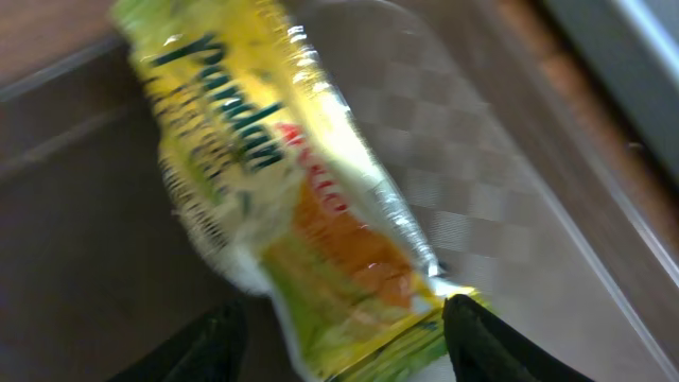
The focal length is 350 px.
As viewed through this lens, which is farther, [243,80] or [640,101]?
[640,101]

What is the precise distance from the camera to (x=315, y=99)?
8.9cm

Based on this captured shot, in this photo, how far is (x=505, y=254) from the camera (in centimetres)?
11.6

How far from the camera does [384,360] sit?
0.279 feet

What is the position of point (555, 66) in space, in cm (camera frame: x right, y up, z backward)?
(8.0, 4.7, -12.8)

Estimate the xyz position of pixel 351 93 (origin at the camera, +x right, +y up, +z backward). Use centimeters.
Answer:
(0.3, 3.3, -11.7)

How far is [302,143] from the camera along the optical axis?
0.09m

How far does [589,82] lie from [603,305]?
8.0cm

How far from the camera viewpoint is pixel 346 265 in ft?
0.29

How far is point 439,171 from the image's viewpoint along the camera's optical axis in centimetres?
11.7

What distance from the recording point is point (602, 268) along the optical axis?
0.12 meters

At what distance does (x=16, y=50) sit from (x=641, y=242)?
0.21 meters

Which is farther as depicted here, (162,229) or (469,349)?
(162,229)

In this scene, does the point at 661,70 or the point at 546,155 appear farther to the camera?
the point at 546,155

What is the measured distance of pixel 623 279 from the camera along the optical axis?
12.2 cm

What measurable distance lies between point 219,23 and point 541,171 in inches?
4.49

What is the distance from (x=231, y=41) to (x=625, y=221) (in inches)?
5.73

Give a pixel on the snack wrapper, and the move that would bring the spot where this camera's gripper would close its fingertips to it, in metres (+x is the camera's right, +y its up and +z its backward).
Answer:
(286,202), offset (-0.013, 0.031, 0.008)
